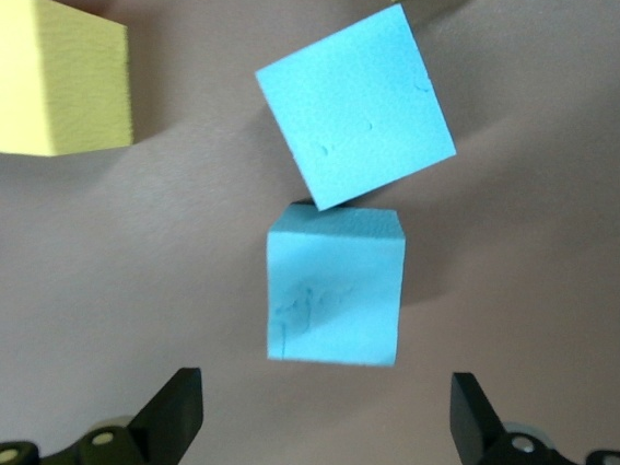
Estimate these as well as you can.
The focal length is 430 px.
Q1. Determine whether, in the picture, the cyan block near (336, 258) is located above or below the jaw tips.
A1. above

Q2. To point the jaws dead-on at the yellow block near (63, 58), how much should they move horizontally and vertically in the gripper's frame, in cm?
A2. left by 10.9 cm, then up by 13.3 cm

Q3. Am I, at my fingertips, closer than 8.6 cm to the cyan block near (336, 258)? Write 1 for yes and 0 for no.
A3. 1

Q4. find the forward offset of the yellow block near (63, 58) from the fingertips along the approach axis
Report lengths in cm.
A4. about 2.0 cm

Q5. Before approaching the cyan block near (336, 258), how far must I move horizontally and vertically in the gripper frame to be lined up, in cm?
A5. right by 0.3 cm, then up by 5.0 cm

